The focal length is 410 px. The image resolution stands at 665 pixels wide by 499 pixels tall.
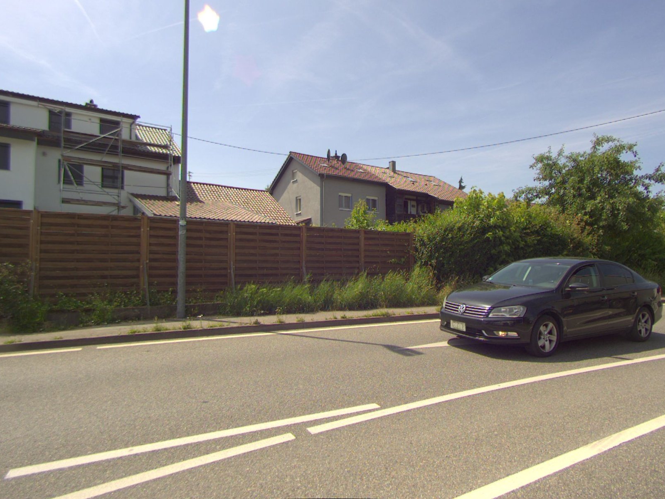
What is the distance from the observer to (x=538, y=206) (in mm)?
17167

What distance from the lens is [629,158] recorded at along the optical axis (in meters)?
18.1

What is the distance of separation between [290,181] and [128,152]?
614 inches

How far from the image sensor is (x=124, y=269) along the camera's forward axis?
8.43m

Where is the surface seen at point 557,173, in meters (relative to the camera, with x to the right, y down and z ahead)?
(9.78, -3.19, 17.78)

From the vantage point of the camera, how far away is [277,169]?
122 feet

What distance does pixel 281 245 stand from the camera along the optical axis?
33.7ft

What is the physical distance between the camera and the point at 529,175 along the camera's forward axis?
58.7 ft

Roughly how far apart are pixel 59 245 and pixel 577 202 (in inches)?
680

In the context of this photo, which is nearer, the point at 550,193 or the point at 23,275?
the point at 23,275

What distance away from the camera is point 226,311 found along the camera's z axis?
9045 mm

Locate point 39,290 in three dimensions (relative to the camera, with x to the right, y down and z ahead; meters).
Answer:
(-5.50, 0.74, 7.70)

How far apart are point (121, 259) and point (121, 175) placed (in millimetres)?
17035

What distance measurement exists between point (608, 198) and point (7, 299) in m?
18.8

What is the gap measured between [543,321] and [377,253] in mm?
6037

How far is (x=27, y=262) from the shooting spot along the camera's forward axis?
24.9 ft

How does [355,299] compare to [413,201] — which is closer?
[355,299]

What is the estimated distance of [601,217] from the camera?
616 inches

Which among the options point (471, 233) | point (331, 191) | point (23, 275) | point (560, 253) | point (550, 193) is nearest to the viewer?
point (23, 275)

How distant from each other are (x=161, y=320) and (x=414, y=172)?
126ft

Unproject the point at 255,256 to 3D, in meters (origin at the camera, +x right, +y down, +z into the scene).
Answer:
(-1.87, 0.16, 9.95)

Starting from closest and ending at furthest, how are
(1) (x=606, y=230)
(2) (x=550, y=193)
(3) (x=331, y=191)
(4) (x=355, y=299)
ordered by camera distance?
1. (4) (x=355, y=299)
2. (2) (x=550, y=193)
3. (1) (x=606, y=230)
4. (3) (x=331, y=191)

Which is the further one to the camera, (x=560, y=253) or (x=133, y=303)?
(x=560, y=253)
